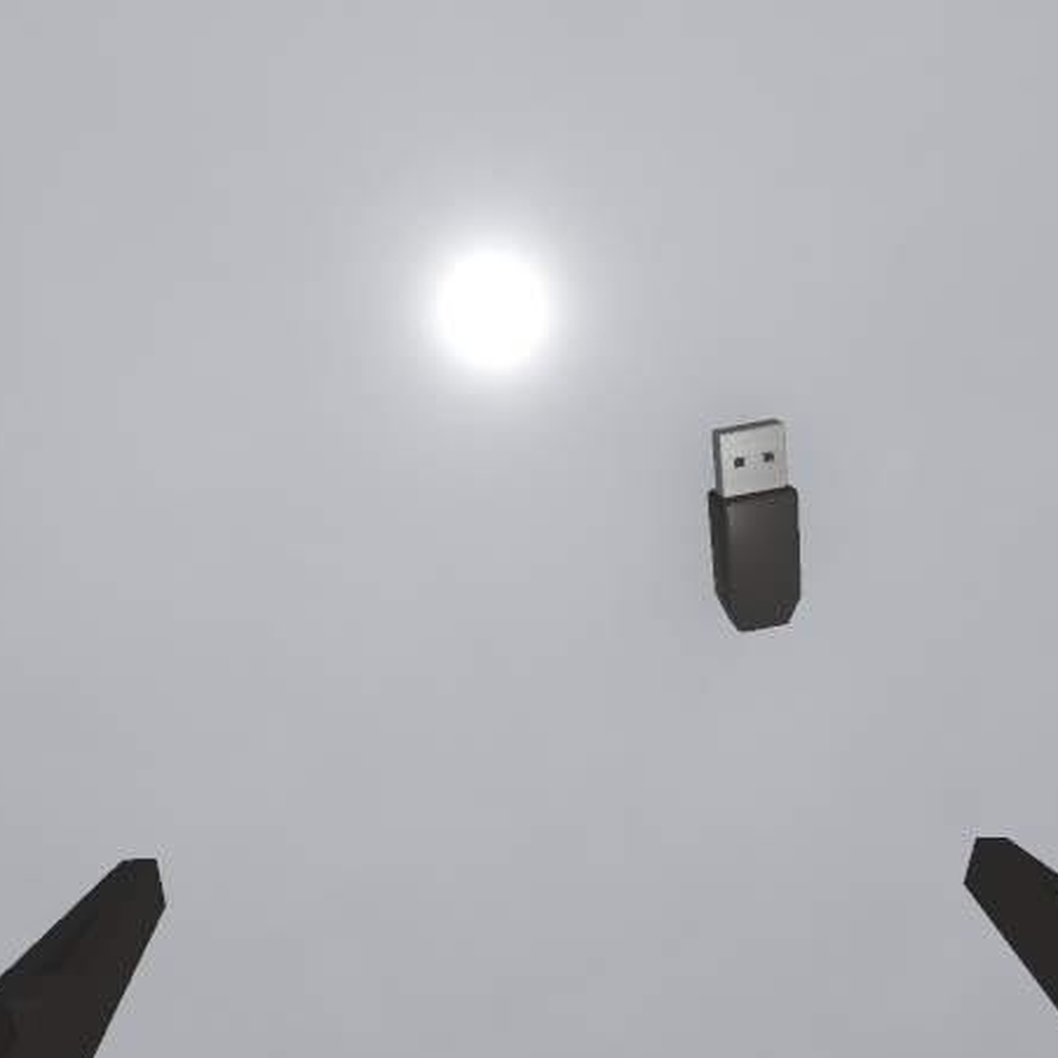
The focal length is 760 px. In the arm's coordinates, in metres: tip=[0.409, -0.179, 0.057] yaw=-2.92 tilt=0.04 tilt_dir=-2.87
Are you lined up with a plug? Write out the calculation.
Plug: at (754, 526)
Going straight down, the gripper lands at: (523, 636)
Error right in the picture ≈ 0.042 m
Error up in the picture ≈ 0.025 m
Picture right, in the arm's axes = (cos(yaw), sin(yaw)) = (cos(-2.92), sin(-2.92)) = (-0.976, -0.220)
Picture up, in the arm's axes = (-sin(yaw), cos(yaw)) = (0.220, -0.976)
Move = error right · picture right + error up · picture up = 0.042 · (-0.976, -0.220) + 0.025 · (0.220, -0.976) = (-0.035, -0.034) m
Target = tip + move = (0.409, -0.179) + (-0.035, -0.034) = (0.374, -0.213) m
Distance to move = √((-0.035)² + (-0.034)²) = 0.049 m
Lined up (within 0.02 m)? 0.049 ≥ 0.02, so no
